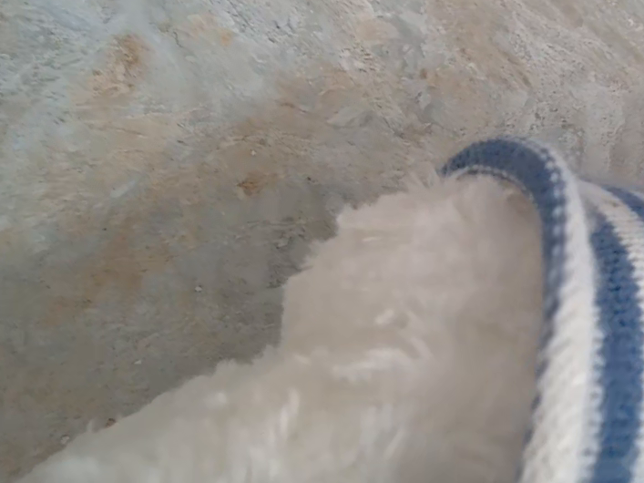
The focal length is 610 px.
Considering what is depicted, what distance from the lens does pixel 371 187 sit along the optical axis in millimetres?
254

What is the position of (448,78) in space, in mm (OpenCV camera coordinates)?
(60, -70, 277)

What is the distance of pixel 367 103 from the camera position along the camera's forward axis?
264 mm

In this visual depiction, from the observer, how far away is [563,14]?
305 millimetres

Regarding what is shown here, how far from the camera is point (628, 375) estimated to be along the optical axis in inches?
3.12

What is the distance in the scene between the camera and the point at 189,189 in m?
0.240

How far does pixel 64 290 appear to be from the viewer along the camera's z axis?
0.223 metres

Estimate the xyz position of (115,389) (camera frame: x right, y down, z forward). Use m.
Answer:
(-0.060, 0.043, 0.217)

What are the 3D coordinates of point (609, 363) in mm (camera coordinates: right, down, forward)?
(40, 16, 79)

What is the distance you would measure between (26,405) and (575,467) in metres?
0.180

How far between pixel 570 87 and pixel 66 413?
0.811 feet

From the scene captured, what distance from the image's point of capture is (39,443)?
0.210 meters

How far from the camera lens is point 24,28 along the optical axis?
24.6 cm

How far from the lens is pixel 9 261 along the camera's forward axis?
22.3 centimetres
